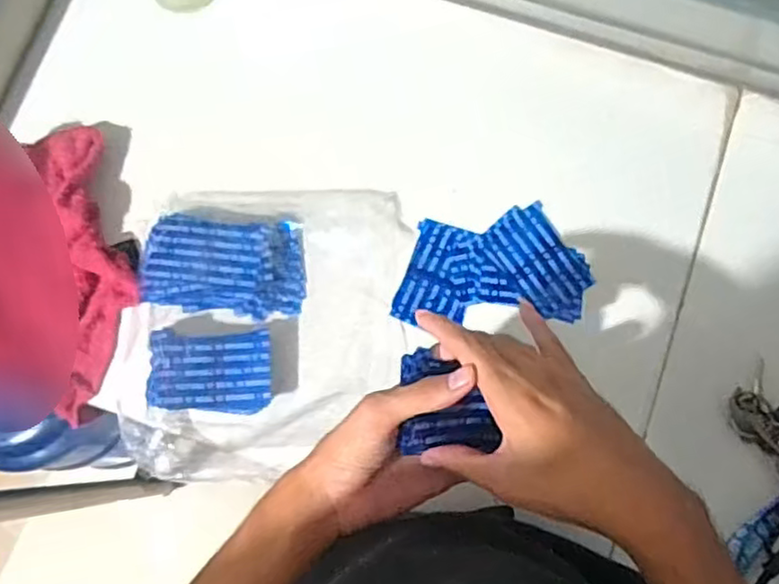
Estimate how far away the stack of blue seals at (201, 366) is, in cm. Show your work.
Opposite edges: (147, 379), (272, 379)
Actual span: about 9.4 cm
Span in pixels = 272 - 147 = 125 px
Focal length: about 670 px
Distance from the camera = focal length * actual span / span in pixels = 670 * 9.4 / 125 = 50.4 cm
